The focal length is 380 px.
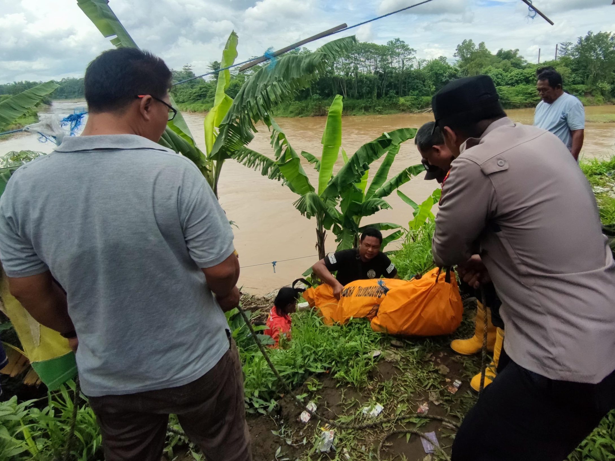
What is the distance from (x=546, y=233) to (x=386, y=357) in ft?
5.76

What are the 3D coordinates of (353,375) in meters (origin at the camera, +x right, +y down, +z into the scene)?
(0.30, 0.92, 2.43)

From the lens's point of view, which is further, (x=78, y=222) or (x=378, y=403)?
(x=378, y=403)

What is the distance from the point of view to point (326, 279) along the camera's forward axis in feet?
12.5

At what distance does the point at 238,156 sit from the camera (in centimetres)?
460

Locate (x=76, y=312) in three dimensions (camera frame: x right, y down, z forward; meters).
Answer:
(-0.72, 0.26, 1.23)

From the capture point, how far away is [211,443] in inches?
58.0

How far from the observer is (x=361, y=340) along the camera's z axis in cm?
274

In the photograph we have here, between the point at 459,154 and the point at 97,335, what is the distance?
4.41 feet

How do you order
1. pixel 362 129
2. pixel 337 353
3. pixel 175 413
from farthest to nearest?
pixel 362 129
pixel 337 353
pixel 175 413

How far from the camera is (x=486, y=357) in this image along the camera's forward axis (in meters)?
2.03

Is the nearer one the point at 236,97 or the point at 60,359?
the point at 60,359

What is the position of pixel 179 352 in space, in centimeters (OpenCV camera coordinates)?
(-42, 40, 128)

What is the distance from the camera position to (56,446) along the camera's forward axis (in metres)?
2.09

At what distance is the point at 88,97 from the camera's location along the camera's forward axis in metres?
1.16

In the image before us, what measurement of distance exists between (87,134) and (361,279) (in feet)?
8.69

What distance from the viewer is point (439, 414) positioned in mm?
2165

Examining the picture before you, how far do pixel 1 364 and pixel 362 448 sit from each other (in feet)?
5.95

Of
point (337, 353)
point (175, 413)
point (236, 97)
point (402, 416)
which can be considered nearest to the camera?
point (175, 413)

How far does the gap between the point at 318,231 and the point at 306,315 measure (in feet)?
6.59

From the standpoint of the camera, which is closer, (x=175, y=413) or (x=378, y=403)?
(x=175, y=413)

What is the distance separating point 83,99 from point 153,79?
237mm

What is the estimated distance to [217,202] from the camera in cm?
133
